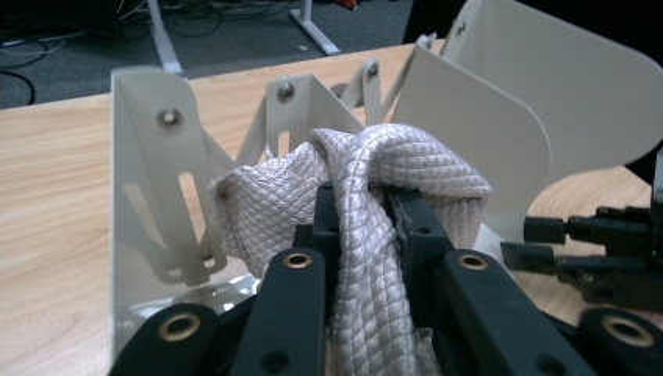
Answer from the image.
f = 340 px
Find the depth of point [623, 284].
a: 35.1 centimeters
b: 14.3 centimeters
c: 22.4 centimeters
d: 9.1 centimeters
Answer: c
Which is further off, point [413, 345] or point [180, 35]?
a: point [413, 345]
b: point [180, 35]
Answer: b
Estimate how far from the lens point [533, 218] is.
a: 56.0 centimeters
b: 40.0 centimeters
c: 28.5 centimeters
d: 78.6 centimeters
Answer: c
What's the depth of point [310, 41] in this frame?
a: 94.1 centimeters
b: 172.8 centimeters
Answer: b
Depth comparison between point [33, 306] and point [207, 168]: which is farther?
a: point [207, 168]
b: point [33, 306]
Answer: b
